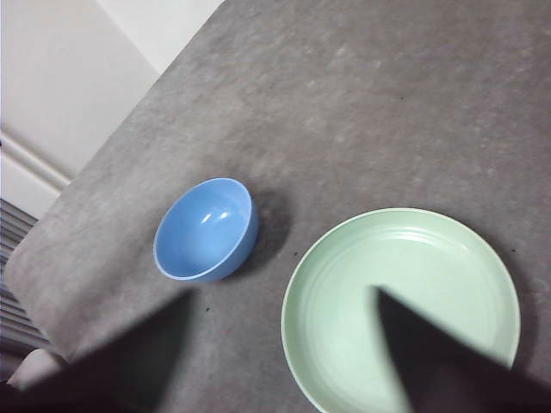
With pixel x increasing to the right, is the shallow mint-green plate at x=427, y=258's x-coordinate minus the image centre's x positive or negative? positive
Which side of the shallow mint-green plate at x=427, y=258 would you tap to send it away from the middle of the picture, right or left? left
